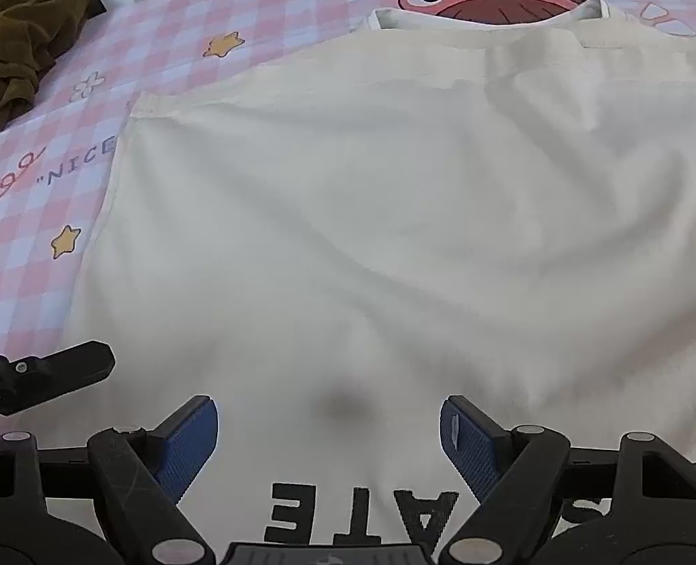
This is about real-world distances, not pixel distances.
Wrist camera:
Query: If I drew a straight line from point [362, 209] to point [135, 375], how long would it be?
Result: 143 millimetres
Query: checking depth order, point [571, 202] or point [495, 42] nearer the camera?
Result: point [571, 202]
Query: Point [172, 285] is how far from the camera?
Result: 259 millimetres
Query: Would you say point [650, 519] is behind point [107, 424], depth-wise, from the camera's view? Yes or no?
Result: no
